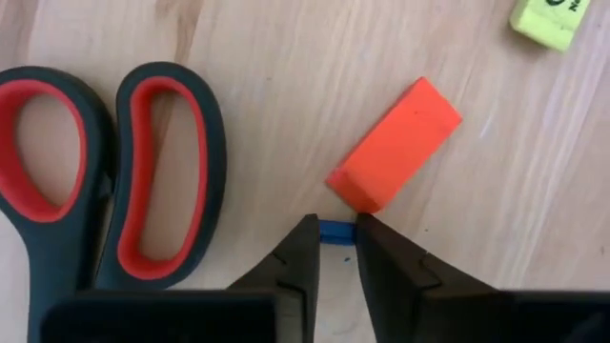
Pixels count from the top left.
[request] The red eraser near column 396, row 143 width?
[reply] About 20 millimetres
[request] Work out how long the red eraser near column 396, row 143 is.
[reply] About 45 millimetres
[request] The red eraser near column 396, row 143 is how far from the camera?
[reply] About 97 millimetres
